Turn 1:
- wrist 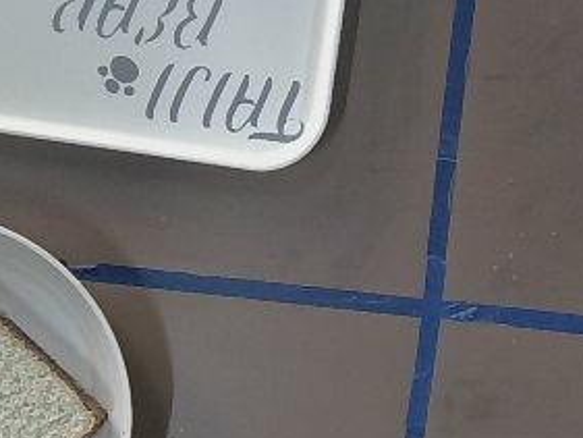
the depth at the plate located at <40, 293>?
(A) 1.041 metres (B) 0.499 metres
(B)
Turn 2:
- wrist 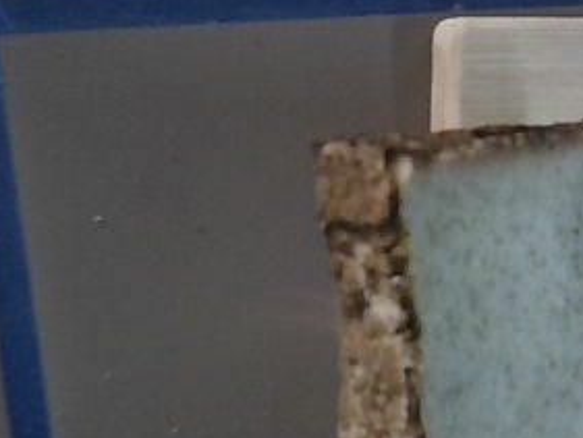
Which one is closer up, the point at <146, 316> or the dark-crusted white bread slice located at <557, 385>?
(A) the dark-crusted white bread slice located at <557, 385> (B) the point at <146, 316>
(A)
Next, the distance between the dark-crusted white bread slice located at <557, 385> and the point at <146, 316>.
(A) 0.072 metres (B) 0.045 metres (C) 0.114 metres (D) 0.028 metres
(C)
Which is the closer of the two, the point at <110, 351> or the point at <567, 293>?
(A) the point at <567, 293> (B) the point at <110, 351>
(A)
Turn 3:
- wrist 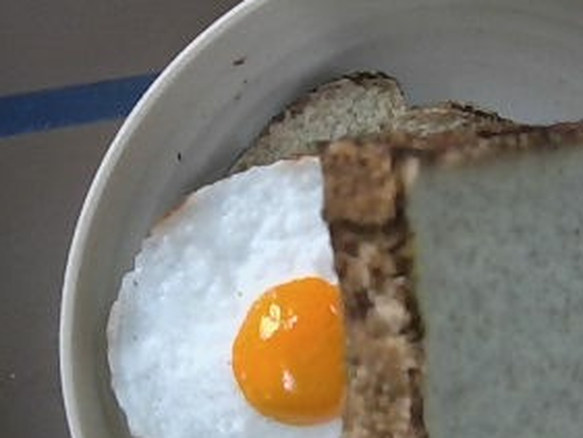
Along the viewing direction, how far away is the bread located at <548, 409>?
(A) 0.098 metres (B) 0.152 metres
(B)
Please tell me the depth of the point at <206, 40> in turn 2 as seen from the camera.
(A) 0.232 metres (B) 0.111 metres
(A)
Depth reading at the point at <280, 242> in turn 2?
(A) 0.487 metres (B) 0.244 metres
(B)
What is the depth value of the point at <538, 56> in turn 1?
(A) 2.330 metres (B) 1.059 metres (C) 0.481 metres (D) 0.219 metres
(C)
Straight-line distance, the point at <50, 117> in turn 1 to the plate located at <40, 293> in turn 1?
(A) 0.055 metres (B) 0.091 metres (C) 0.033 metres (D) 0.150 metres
(B)
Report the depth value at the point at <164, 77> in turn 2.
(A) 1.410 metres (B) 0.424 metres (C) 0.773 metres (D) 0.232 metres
(D)
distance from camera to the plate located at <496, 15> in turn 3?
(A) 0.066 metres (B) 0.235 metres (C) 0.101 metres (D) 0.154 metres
(B)
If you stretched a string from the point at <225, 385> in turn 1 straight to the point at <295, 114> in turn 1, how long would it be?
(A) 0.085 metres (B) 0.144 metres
(B)
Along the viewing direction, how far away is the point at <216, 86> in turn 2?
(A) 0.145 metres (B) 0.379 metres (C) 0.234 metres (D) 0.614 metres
(C)
